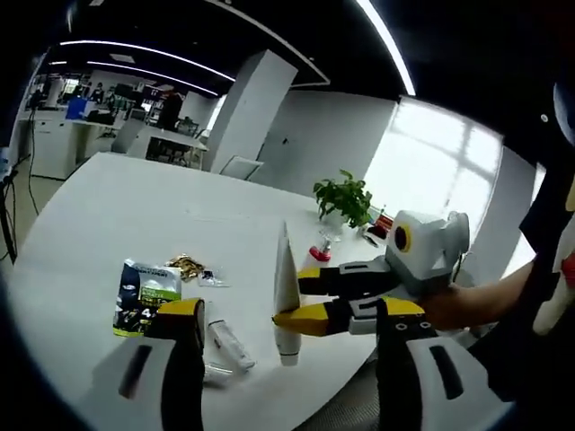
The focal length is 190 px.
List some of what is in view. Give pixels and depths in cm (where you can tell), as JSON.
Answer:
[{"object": "gold wrapper", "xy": [186, 267], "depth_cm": 33.2}, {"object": "white desk", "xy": [108, 206]}, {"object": "green plant", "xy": [343, 197], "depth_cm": 103.6}]

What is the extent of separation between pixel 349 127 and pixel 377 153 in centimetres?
65.9

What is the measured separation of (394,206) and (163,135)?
3.296 metres

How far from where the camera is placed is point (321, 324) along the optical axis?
0.448 ft

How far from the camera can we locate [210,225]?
1.755ft

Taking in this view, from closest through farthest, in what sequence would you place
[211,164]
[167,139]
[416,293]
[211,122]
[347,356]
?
[416,293] < [347,356] < [167,139] < [211,164] < [211,122]

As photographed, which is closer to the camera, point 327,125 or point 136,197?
point 136,197

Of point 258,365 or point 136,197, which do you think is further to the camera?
point 136,197

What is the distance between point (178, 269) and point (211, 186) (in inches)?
25.19

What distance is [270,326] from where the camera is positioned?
0.300m

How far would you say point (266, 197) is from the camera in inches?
43.71

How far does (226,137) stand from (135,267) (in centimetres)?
279.4

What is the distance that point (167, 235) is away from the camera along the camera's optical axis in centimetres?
39.1

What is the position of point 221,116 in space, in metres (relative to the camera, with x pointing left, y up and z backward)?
(1.174, 1.644, -2.704)

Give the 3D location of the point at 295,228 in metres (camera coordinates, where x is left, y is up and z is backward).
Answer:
(-0.014, -0.059, -0.834)

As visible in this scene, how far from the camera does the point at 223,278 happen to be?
0.362 m

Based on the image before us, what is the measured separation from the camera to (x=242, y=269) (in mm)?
421

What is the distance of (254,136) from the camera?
9.657ft
